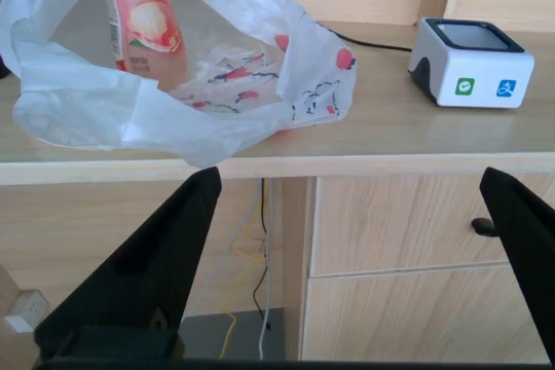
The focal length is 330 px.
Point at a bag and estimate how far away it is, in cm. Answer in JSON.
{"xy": [272, 82], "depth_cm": 32.9}
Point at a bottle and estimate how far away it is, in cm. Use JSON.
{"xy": [149, 50], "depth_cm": 33.9}
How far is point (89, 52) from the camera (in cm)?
34.0
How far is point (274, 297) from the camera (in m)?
1.062
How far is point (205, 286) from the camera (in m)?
0.985
